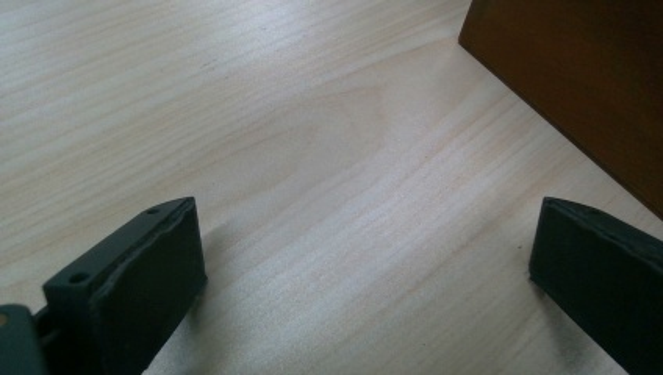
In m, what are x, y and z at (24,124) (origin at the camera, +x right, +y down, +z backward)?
(-0.112, -0.023, -0.123)

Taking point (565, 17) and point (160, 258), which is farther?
point (565, 17)

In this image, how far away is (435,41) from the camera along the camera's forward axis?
0.141 metres

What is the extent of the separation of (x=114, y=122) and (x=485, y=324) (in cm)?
13.9

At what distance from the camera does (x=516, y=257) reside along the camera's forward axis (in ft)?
0.329

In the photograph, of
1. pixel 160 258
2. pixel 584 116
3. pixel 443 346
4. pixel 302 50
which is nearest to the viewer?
pixel 160 258

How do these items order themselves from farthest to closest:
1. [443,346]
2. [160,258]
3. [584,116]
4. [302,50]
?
1. [302,50]
2. [584,116]
3. [443,346]
4. [160,258]

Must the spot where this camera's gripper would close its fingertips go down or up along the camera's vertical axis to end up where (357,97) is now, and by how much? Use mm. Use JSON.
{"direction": "up", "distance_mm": 41}

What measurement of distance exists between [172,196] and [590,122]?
139mm

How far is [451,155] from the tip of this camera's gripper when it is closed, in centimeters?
3.7

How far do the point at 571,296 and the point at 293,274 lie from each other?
6.9 cm

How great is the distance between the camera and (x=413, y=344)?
0.295ft

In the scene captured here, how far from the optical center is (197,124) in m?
0.123

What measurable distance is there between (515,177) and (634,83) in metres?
0.040

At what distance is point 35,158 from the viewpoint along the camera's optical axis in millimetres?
116

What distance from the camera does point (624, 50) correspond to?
0.093 meters

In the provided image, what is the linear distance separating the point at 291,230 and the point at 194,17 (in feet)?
0.358

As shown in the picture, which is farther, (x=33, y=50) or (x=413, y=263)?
(x=33, y=50)

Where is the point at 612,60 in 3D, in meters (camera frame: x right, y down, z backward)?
(0.081, -0.037, -0.097)

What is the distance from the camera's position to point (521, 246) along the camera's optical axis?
0.102 metres

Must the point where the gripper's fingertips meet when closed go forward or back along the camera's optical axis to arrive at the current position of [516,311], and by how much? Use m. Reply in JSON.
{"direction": "back", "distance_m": 0.020}

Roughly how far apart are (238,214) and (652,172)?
128mm

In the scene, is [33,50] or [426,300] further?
[33,50]

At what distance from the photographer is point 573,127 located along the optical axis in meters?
0.116

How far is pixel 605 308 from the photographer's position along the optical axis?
6.7 cm

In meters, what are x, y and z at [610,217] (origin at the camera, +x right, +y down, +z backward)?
(0.061, 0.007, -0.074)

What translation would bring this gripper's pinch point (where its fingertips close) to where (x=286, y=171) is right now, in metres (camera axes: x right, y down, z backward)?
(-0.025, -0.013, 0.000)
